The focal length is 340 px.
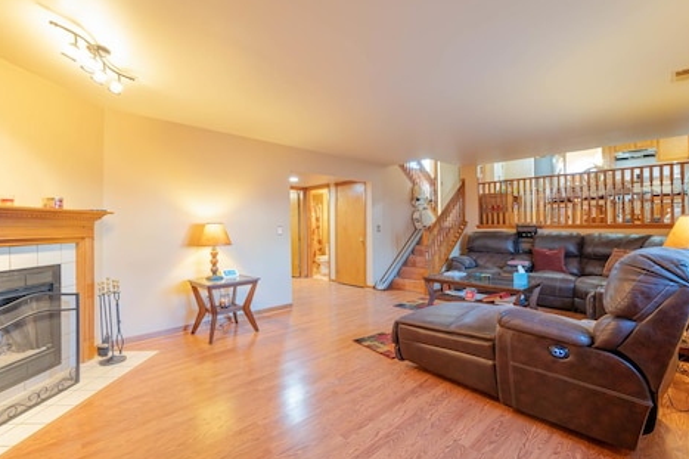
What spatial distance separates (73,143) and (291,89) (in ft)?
6.51

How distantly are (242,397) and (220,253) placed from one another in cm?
216

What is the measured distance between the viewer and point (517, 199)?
244 inches

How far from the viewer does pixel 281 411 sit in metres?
2.22

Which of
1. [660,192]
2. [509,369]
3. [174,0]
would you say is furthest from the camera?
[660,192]

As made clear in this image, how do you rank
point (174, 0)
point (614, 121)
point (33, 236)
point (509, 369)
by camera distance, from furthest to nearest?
point (614, 121) > point (33, 236) > point (509, 369) > point (174, 0)

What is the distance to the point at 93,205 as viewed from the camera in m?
3.19

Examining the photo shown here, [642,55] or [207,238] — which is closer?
[642,55]

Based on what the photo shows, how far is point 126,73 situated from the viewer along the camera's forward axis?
2551mm

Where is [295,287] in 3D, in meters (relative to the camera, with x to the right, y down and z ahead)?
(-0.96, 1.11, 6.65)

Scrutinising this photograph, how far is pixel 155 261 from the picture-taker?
365 centimetres

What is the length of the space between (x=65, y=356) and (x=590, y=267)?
6108 millimetres

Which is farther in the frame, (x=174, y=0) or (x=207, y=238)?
(x=207, y=238)

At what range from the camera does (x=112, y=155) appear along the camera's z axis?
10.9 ft

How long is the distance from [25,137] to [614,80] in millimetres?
4660

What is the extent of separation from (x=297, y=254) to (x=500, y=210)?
439 cm

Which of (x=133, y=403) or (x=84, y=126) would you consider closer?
(x=133, y=403)

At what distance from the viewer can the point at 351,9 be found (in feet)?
5.96

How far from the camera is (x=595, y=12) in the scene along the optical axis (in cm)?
184

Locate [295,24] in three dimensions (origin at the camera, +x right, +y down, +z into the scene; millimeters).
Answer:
(-284, -1182, 1945)

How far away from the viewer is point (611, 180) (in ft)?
17.4

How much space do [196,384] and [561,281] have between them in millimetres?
4362

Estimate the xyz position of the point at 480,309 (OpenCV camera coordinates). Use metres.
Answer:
(1.12, 0.66, 2.83)
